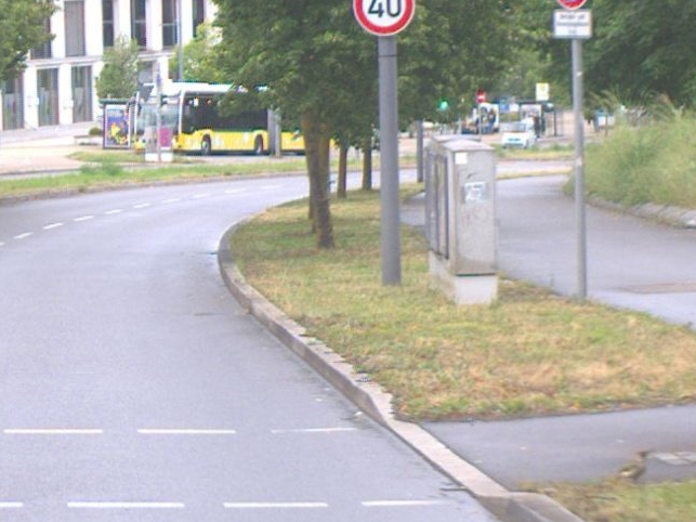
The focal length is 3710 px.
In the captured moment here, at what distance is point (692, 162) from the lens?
5646 cm

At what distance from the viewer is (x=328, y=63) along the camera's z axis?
146 feet

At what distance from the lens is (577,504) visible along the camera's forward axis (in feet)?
49.1

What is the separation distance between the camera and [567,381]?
2153 centimetres

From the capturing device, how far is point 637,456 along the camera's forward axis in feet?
58.6

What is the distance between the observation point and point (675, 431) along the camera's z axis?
63.2ft

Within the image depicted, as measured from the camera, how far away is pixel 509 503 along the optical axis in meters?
16.1

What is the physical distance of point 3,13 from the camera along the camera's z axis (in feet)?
236

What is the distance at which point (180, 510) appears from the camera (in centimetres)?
1583
